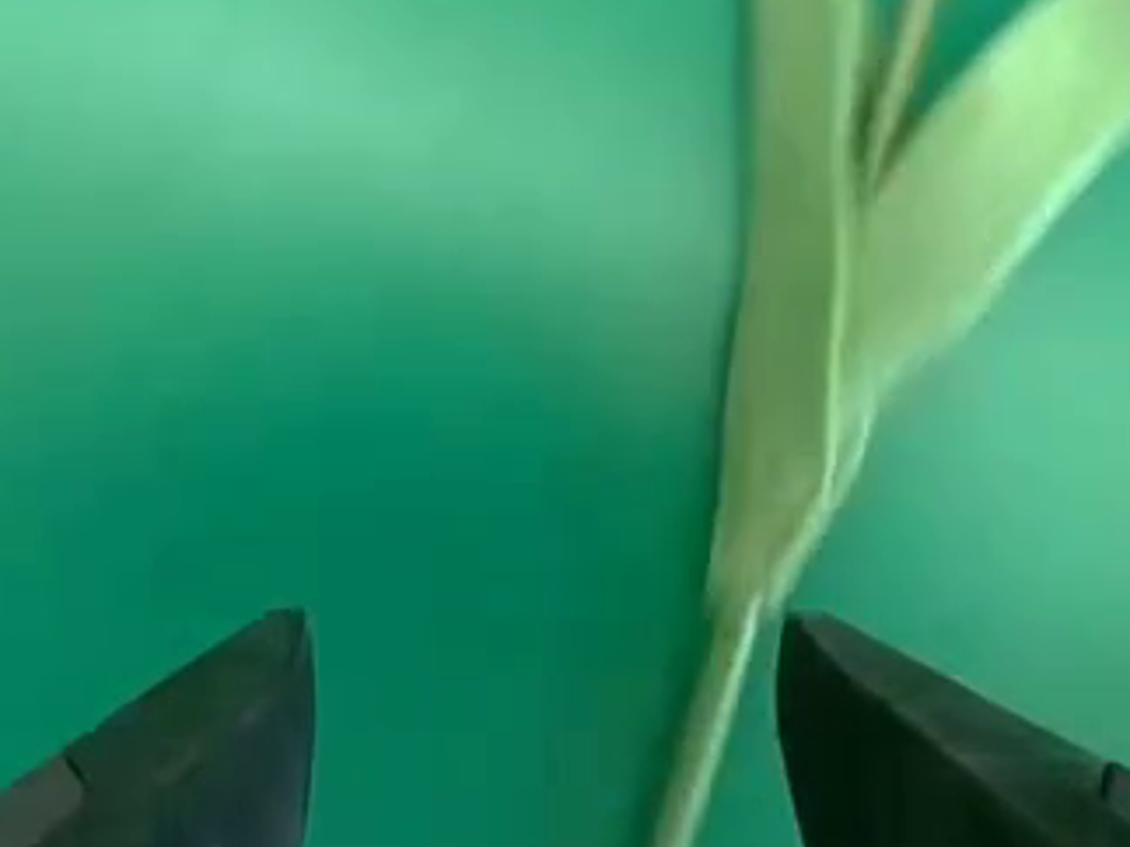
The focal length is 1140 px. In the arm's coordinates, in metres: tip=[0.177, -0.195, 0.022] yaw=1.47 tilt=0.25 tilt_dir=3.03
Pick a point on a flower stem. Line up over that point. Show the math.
Flower stem: pixel (694, 761)
Going straight down, the gripper lands at: (536, 605)
Gap right in the picture ≈ 0.020 m
Gap up in the picture ≈ -0.019 m
Picture right, in the arm's axes = (cos(yaw), sin(yaw)) = (cos(1.47), sin(1.47)) = (0.101, 0.995)
Picture up, in the arm's axes = (-sin(yaw), cos(yaw)) = (-0.995, 0.101)
Move = gap right · picture right + gap up · picture up = 0.020 · (0.101, 0.995) + (-0.019) · (-0.995, 0.101) = (0.021, 0.018) m
Target = tip + move = (0.177, -0.195) + (0.021, 0.018) = (0.198, -0.177) m
Distance to move = √(0.021² + 0.018²) = 0.028 m
Lined up to begin with (within 0.02 m)? 0.028 ≥ 0.02, so no
